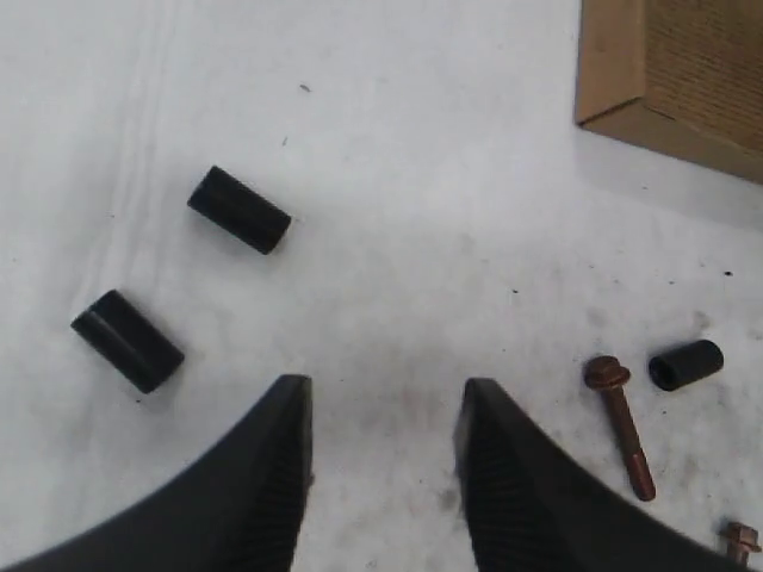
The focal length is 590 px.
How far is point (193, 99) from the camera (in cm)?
22.4
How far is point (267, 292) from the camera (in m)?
0.23
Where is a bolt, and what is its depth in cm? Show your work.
Pixel: (605, 375)
Opposite edges: (598, 357), (651, 476)
Apparent size = sqrt((651 - 598)**2 + (476 - 357)**2) = 130 px
True size ~ 6.4 cm
Distance = focal length * true size / apparent size = 590 * 6.4 / 130 = 29.0 cm
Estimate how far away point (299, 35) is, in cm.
24.2
